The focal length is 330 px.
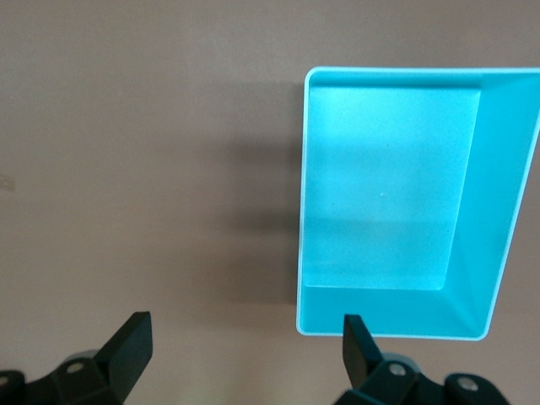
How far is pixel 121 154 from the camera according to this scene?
461 mm

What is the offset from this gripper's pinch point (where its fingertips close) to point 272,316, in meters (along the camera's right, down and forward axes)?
(0.012, 0.124, 0.366)

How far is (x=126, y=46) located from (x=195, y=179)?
191 millimetres

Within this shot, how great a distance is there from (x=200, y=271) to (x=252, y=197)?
0.15m

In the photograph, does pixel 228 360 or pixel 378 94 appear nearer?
pixel 378 94

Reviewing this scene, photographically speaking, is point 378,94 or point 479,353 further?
point 479,353

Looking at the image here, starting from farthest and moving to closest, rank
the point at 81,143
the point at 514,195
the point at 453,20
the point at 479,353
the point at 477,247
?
the point at 479,353 > the point at 81,143 > the point at 477,247 > the point at 453,20 > the point at 514,195

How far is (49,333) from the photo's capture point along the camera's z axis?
1.838 feet

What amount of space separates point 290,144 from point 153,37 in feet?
0.73

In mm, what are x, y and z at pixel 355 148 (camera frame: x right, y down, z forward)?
(114, -75, 445)

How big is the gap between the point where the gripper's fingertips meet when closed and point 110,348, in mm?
67

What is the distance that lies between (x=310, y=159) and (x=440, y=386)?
370 mm

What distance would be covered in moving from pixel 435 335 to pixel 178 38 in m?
0.50

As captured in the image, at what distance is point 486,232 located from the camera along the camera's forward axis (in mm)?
407

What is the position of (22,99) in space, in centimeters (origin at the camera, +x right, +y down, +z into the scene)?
(-34.3, -14.3, 44.4)

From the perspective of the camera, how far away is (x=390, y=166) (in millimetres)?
450

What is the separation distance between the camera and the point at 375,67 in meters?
0.41

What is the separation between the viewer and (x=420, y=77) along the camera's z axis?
0.35 m

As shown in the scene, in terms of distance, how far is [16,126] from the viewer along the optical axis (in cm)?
45.6

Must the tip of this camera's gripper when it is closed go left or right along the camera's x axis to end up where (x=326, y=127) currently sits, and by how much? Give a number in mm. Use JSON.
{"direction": "right", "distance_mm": 84}

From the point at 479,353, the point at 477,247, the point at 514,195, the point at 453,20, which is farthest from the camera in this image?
the point at 479,353

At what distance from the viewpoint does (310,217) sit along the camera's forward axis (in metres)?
0.48

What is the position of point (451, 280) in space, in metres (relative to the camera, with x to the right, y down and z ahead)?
(0.267, 0.114, 0.482)

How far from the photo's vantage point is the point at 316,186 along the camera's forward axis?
18.24 inches

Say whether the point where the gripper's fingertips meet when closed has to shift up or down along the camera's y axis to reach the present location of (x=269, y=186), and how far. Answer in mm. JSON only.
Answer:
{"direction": "up", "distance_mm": 85}

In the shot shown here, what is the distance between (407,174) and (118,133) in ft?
1.33

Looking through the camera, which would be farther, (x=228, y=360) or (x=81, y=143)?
(x=228, y=360)
